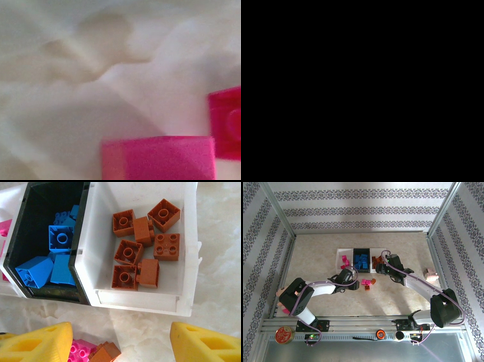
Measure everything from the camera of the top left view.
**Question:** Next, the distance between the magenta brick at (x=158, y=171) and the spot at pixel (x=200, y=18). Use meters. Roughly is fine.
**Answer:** 0.08

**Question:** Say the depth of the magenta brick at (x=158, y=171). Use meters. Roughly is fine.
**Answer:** 0.07

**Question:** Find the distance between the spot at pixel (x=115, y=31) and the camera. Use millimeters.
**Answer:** 111

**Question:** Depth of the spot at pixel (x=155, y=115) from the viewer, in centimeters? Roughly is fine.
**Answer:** 11

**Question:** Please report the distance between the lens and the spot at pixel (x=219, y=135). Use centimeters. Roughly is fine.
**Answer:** 11

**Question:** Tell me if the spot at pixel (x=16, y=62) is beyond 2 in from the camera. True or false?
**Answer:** True.

